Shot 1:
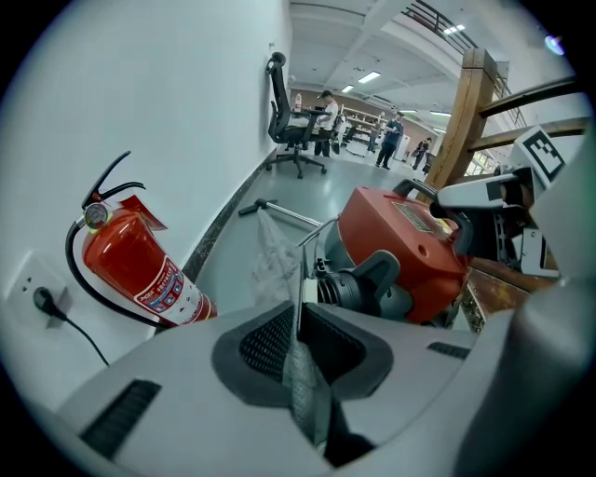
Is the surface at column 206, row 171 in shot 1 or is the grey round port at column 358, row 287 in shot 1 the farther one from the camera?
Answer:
The surface at column 206, row 171 in shot 1.
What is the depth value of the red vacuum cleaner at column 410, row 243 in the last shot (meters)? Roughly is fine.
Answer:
0.11 m.
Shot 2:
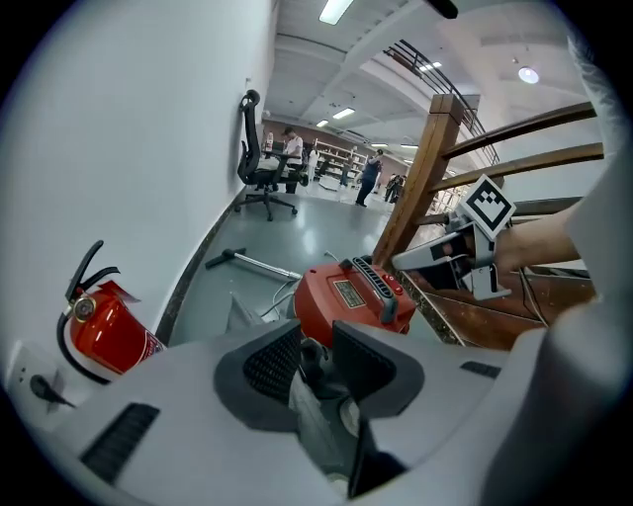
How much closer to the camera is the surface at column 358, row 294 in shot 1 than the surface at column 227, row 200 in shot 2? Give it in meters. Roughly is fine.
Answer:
1.14 m.
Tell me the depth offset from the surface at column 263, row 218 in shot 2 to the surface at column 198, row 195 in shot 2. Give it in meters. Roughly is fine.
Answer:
-0.78 m.
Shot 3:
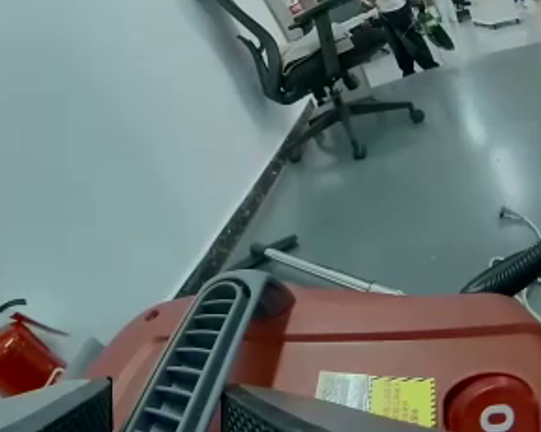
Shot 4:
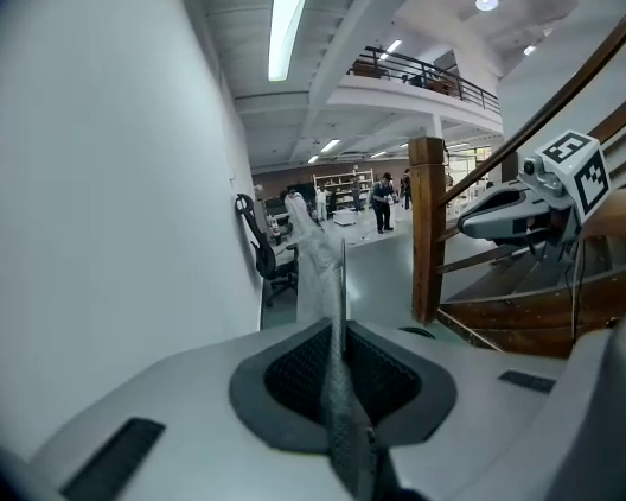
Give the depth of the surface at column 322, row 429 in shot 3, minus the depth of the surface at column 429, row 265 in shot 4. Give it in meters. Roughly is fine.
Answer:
-0.92 m.
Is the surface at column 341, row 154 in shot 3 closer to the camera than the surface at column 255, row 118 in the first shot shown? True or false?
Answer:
False.
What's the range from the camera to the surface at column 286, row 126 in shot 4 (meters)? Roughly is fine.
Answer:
3.46 m.
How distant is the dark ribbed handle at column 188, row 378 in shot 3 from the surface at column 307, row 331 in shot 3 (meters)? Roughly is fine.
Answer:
0.07 m.
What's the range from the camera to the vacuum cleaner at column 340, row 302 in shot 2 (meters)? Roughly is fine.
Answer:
0.23 m.
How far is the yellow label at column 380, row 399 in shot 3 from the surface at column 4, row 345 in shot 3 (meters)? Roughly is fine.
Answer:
0.51 m.
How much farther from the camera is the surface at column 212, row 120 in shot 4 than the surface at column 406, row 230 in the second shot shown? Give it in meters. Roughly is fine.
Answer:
0.17 m.
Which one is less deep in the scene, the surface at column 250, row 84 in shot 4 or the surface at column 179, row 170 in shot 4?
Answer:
The surface at column 179, row 170 in shot 4.
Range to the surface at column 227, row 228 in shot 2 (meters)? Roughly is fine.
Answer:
1.12 m.
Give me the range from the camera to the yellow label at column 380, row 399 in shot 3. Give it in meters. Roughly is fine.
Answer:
0.11 m.
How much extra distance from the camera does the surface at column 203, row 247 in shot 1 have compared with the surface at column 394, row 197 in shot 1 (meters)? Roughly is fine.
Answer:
0.34 m.
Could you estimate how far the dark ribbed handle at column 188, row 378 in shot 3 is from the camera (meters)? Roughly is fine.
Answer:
0.09 m.
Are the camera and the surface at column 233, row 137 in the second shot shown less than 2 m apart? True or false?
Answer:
True.
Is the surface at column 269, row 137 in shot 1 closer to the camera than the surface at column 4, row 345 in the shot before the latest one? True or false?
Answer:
False.
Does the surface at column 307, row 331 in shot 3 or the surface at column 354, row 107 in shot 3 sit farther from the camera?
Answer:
The surface at column 354, row 107 in shot 3.
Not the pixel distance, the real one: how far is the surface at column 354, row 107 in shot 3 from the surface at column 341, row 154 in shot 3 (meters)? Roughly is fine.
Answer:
0.27 m.
